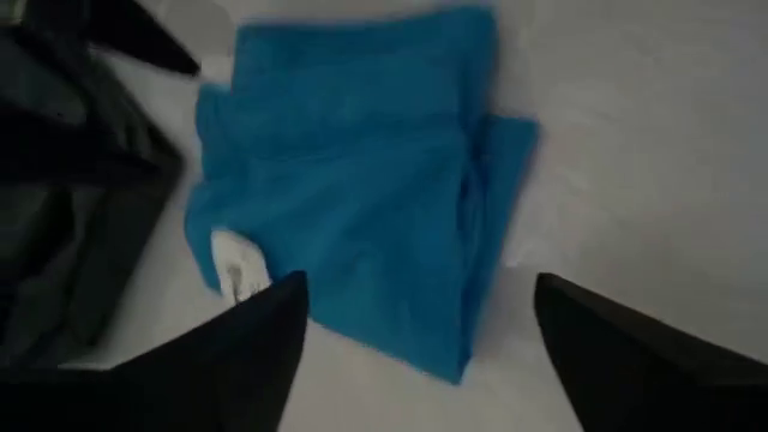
Which direction along the image's vertical axis must the gripper shift to point at the blue garment at <364, 166>?
Answer:
up
Compute the lateral displacement of the blue garment at <364, 166> from the center of the fingertips. (in centimetres) Number only. Count right as positive.
Answer:
-2.1
find the forward offset of the blue garment at <364, 166> from the fingertips along the gripper's pointing direction
(in centimetres) Number only.
Answer:
8.6
